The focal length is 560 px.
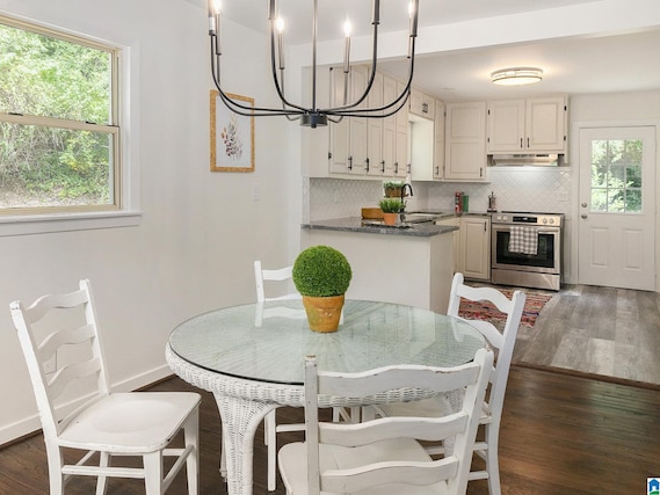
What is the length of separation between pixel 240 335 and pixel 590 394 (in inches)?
94.5

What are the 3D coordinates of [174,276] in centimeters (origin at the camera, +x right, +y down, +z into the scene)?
(-98, 18, 349)

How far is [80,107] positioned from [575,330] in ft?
13.8

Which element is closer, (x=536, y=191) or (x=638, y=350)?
(x=638, y=350)

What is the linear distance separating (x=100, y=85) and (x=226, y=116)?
0.94 metres

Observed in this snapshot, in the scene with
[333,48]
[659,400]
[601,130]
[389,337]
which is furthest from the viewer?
[601,130]

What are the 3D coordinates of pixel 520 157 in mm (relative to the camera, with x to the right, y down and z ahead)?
(2394, -1139, 7044)

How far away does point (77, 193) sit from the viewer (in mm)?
2945

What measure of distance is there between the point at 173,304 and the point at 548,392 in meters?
2.36

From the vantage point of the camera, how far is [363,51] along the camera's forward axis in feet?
13.3

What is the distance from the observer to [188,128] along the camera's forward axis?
350 centimetres

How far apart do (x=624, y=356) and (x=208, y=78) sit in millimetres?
3540

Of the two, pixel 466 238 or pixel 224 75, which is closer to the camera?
pixel 224 75

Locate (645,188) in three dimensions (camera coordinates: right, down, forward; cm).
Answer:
(373, -70, 665)

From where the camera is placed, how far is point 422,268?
13.5 feet

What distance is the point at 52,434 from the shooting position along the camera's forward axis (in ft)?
5.50

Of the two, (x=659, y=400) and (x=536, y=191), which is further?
(x=536, y=191)

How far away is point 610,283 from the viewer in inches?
271

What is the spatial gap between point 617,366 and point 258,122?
10.0ft

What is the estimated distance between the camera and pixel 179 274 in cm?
352

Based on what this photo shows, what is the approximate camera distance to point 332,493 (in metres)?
1.29

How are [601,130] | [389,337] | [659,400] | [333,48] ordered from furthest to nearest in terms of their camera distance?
[601,130], [333,48], [659,400], [389,337]

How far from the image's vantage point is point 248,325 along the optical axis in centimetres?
209
